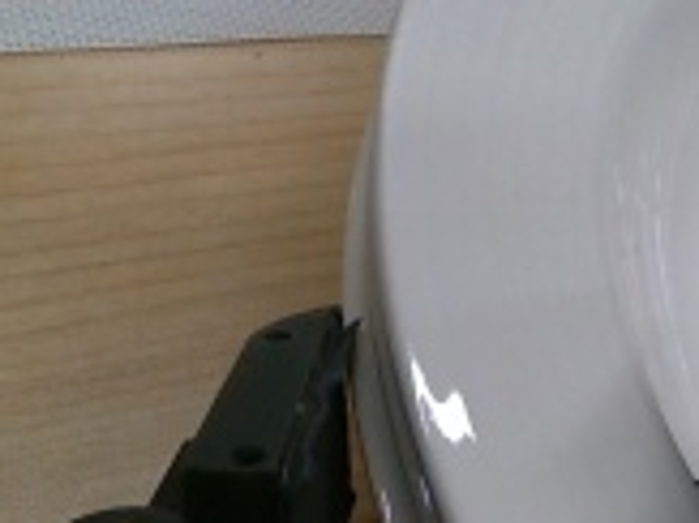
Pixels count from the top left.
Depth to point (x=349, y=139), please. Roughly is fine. 7 inches
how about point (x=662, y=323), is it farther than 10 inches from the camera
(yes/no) no
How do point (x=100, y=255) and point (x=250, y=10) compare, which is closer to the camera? point (x=100, y=255)
